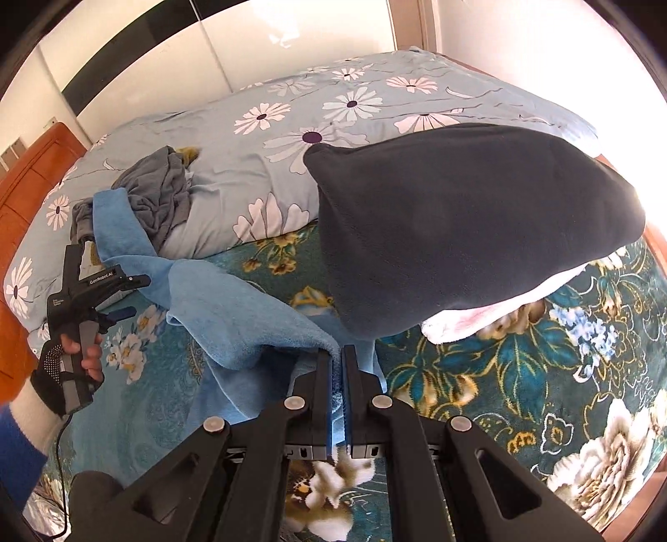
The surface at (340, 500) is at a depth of 196 millimetres.
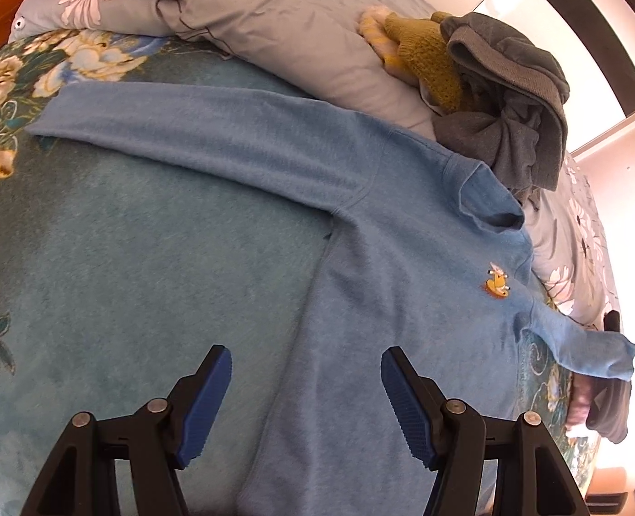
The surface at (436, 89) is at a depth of 273 millimetres.
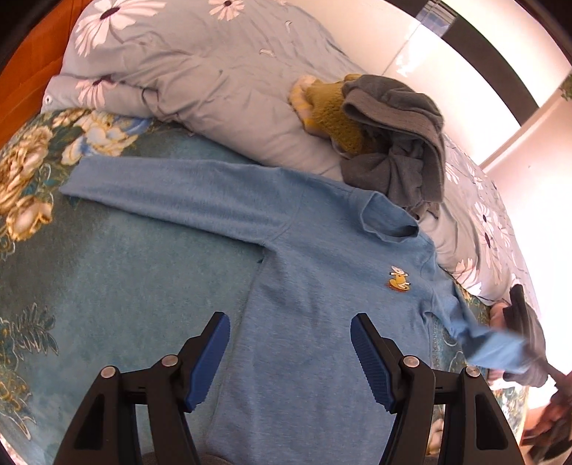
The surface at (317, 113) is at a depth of 336 millimetres.
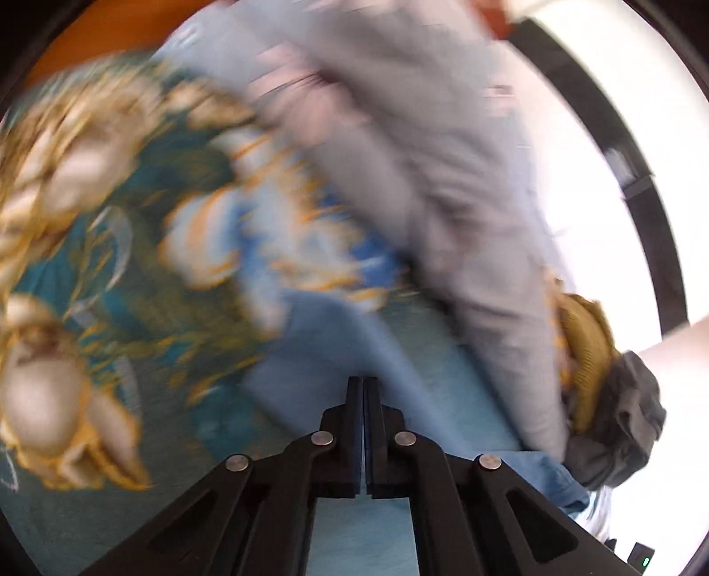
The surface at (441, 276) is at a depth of 227 millimetres.
